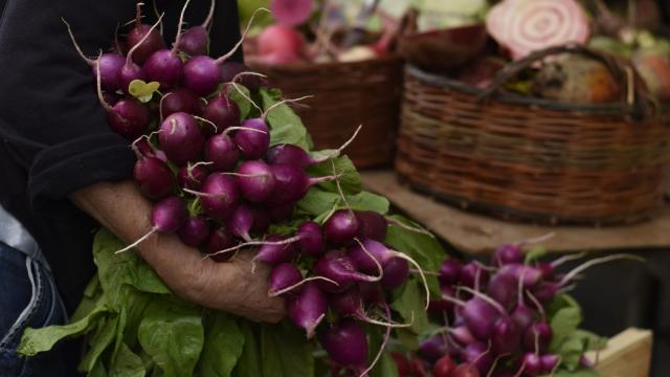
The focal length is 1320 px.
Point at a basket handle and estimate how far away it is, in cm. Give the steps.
Location: (618, 71)
Edges: (505, 67), (647, 92)
Size in the image = √((647 - 505)² + (92 - 67)²) = 144 px
Actual size ≈ 23.5 cm
Depth = focal length · actual size / size in the image = 1320 · 23.5 / 144 = 215.4 cm
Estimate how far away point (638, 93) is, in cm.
215.0
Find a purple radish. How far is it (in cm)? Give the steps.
Location: (302, 154)
Edges: (265, 158), (357, 135)
Size in the image = √((357 - 265)² + (158 - 135)²) = 95 px
Actual size ≈ 10.6 cm
Depth = focal length · actual size / size in the image = 1320 · 10.6 / 95 = 147.3 cm
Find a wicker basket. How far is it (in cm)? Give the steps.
Location: (347, 104)
Edges: (251, 64), (397, 129)
Size in the image = √((397 - 251)² + (129 - 64)²) = 160 px
Actual size ≈ 29.6 cm
Depth = focal length · actual size / size in the image = 1320 · 29.6 / 160 = 244.2 cm
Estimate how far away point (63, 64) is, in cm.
142.6
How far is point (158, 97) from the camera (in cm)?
147.1
